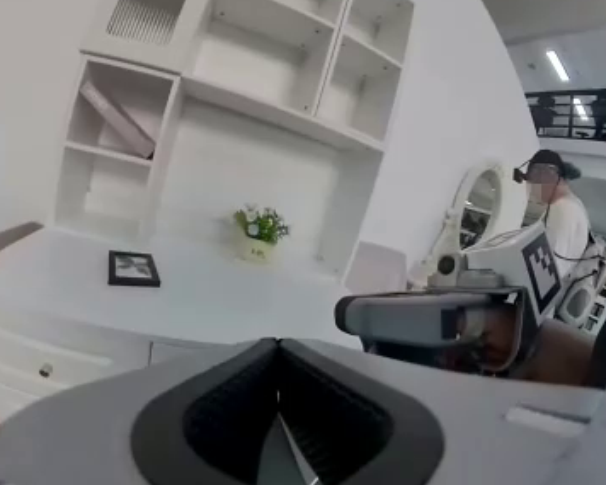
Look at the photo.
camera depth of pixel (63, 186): 0.555 meters
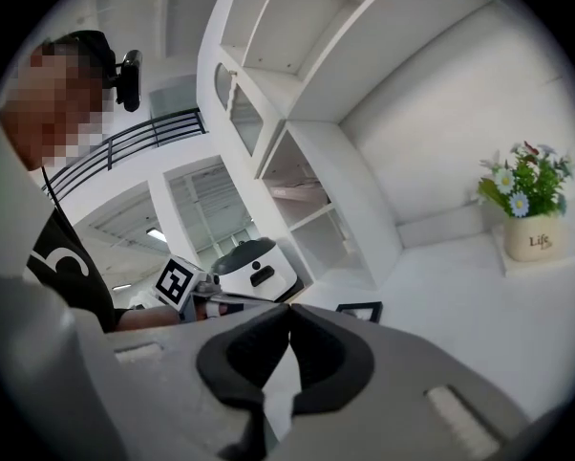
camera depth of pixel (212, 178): 2.444 meters
